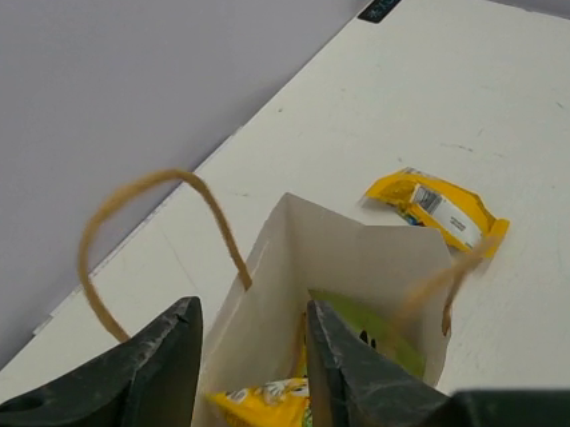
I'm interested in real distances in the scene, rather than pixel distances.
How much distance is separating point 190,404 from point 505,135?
0.53 m

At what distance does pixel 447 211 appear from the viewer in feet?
1.56

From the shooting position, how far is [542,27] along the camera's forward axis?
2.239ft

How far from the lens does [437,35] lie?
69.4 centimetres

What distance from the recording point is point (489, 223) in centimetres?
48.0

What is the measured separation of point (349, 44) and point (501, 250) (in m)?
0.35

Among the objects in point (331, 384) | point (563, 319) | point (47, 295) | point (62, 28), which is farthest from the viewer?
point (47, 295)

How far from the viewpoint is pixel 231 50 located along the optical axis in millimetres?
559

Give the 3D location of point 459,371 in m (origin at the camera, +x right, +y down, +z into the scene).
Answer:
(0.138, 0.125, 0.410)

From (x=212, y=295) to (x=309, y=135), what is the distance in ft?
0.73

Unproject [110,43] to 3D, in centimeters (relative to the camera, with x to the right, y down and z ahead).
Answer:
(-14.2, -13.8, 43.0)

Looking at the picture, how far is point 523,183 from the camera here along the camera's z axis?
525mm

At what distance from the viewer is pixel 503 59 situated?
0.65 m

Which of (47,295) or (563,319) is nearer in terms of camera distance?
(563,319)

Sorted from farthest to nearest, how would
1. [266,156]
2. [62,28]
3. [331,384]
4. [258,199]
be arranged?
1. [266,156]
2. [258,199]
3. [62,28]
4. [331,384]

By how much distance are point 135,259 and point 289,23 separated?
1.076ft

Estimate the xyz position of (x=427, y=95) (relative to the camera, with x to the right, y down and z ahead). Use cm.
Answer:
(16.5, -13.6, 62.1)

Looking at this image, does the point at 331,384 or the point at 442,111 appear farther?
the point at 442,111

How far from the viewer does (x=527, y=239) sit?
19.01 inches

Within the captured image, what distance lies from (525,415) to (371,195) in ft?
1.59

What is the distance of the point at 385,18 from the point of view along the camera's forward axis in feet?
2.39

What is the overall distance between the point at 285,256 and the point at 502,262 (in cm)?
27.7

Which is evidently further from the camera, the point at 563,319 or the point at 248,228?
the point at 248,228
